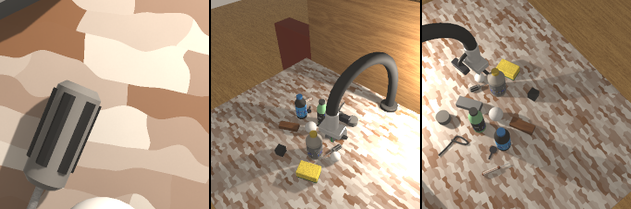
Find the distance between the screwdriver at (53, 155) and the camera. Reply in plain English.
In this image, the depth of the screwdriver at (53, 155) is roughly 0.159 m.

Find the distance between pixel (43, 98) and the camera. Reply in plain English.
In this image, the depth of pixel (43, 98) is roughly 0.178 m.

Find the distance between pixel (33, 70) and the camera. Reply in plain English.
In this image, the depth of pixel (33, 70) is roughly 0.177 m.

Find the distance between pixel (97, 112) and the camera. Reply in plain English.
In this image, the depth of pixel (97, 112) is roughly 0.169 m.

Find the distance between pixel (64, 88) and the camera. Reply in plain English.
In this image, the depth of pixel (64, 88) is roughly 0.161 m.

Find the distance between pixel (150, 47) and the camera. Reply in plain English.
In this image, the depth of pixel (150, 47) is roughly 0.182 m.

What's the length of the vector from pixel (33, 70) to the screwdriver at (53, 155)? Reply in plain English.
The vector from pixel (33, 70) to the screwdriver at (53, 155) has a length of 0.043 m.

